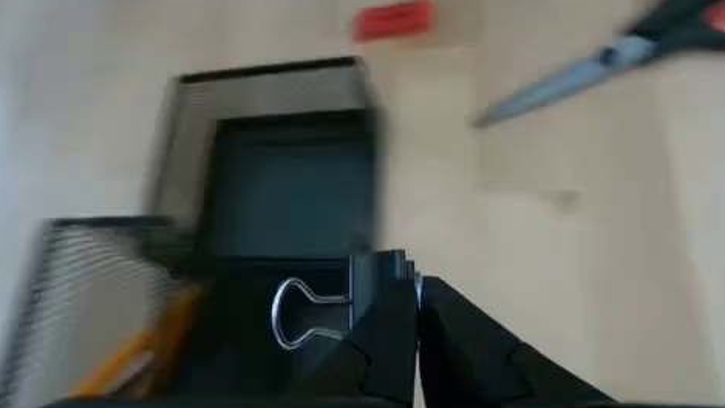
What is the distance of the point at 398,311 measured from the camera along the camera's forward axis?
0.281 ft

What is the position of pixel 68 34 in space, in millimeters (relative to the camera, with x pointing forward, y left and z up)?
(383, 223, 128)

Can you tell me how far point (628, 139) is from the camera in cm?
25.3

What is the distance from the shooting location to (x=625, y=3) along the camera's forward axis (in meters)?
0.286

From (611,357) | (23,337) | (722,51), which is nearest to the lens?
(23,337)

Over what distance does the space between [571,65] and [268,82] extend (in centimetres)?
16.5

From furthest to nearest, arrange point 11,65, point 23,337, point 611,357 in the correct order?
point 11,65 > point 611,357 > point 23,337

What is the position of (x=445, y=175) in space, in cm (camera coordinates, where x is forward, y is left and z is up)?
(26.9, -4.5, 1.5)

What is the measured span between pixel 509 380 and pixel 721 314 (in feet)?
0.673

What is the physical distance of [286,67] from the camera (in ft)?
0.841

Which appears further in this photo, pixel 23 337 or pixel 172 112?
pixel 172 112

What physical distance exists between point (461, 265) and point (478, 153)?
2.48 inches

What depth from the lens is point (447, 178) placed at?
26.8 cm

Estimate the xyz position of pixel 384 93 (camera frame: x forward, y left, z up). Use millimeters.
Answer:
(299, -13, 65)

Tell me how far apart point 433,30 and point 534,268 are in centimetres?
16.0

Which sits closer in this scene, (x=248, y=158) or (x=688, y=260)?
(x=688, y=260)

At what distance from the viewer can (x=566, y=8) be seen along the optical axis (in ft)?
0.963

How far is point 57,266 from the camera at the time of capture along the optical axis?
0.188m

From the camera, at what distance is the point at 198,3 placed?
0.366m

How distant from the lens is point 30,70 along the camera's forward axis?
377 mm

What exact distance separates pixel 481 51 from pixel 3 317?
1.059 feet

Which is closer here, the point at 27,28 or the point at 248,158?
the point at 248,158

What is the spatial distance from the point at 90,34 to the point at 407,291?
15.03 inches
